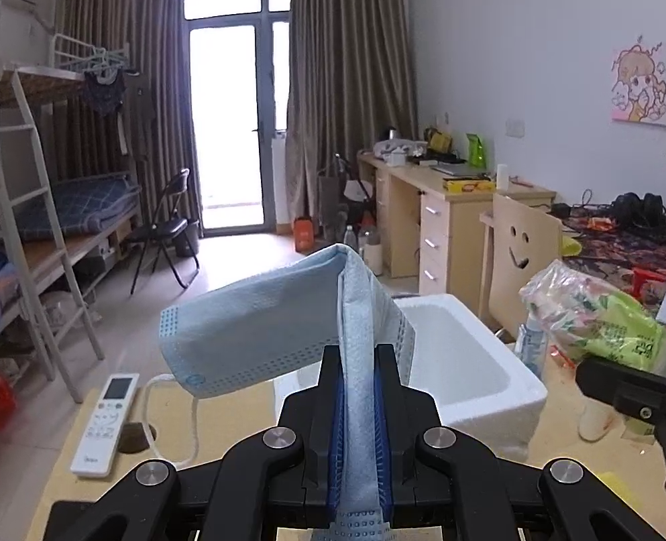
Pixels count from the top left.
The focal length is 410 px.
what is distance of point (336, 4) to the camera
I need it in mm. 3059 millimetres
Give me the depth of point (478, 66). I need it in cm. 224.9 centimetres
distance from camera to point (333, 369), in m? 0.107 metres
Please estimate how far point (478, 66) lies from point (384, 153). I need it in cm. 90.6 centimetres
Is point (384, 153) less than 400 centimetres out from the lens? yep
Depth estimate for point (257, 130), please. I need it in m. 3.543 metres
